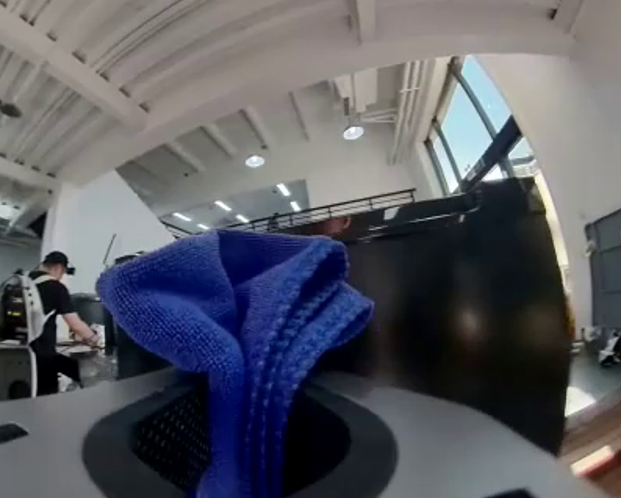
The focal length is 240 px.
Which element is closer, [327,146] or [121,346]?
[121,346]

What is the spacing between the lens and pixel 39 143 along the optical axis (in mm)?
1298

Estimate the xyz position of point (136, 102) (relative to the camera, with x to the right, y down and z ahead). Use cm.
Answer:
(-142.4, -130.6, 146.7)

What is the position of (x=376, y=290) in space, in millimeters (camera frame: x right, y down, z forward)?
(41, 25, 148)

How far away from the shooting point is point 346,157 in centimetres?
650.0

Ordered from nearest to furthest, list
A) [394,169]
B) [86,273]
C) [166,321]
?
[166,321] < [86,273] < [394,169]

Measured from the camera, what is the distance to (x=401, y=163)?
6378 millimetres

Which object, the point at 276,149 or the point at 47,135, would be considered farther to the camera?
the point at 276,149

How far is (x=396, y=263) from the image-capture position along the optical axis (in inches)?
5.86

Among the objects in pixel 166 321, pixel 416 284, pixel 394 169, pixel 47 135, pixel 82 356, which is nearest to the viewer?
pixel 166 321

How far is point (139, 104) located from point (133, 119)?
0.19 meters

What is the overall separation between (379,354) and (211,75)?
207.7 centimetres

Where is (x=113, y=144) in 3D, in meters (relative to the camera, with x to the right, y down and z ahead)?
(-1.847, -1.043, 1.642)

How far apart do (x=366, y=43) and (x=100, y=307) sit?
3.84 metres

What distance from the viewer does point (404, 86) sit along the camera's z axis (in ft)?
14.90

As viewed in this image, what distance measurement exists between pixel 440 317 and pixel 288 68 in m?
1.82

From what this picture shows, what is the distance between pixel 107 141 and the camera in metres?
1.64

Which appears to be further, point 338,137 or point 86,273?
point 338,137

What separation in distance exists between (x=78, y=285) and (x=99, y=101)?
7.459ft

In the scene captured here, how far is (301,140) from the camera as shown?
21.652 feet

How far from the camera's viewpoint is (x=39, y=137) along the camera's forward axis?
123.8cm

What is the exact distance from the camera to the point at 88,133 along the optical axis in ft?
4.97

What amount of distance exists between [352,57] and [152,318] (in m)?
1.91
